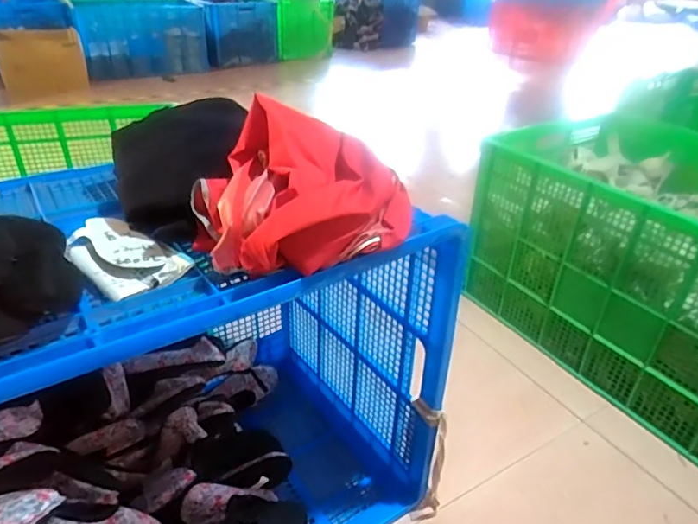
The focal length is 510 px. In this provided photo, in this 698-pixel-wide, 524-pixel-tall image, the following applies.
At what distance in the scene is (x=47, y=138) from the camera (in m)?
1.635

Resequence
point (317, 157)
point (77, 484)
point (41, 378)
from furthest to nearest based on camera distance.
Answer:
point (77, 484), point (317, 157), point (41, 378)

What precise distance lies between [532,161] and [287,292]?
1061 millimetres

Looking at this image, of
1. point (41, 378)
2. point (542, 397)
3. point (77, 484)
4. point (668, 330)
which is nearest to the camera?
point (41, 378)

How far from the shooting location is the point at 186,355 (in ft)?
3.340

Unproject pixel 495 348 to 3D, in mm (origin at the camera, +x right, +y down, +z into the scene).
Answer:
(420, 250, 1473)

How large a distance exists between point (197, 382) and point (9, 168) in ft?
3.813

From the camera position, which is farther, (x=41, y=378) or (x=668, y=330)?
(x=668, y=330)

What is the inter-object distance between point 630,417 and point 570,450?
8.87 inches

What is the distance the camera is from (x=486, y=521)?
3.418 ft

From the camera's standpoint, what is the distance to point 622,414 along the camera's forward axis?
1.333 meters

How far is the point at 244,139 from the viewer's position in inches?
27.26

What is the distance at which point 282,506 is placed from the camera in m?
0.874

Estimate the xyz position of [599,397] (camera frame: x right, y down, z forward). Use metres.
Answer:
(0.664, 0.358, 1.363)

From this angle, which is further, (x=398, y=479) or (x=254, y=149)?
(x=398, y=479)

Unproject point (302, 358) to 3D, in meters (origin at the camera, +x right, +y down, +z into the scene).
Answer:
(-0.121, 0.250, 1.318)

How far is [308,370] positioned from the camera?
130.8cm

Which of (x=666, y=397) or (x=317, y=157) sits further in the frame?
(x=666, y=397)

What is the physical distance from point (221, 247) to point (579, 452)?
1.040 meters

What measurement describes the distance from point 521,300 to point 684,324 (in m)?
0.464

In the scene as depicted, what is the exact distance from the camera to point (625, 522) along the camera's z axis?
1.079 metres

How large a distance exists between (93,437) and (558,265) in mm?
1224

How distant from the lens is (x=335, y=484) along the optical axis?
3.562 feet
